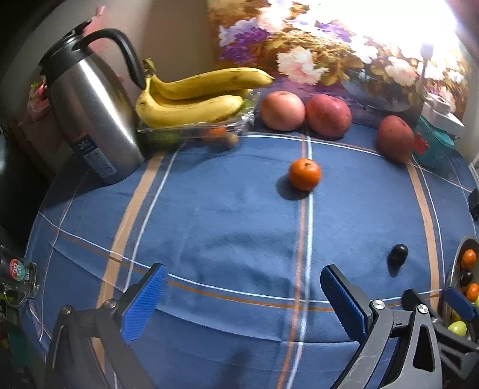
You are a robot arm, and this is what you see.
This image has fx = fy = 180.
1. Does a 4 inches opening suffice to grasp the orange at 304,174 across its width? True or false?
True
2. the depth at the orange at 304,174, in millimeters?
198 millimeters
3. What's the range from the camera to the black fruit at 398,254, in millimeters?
148 millimeters
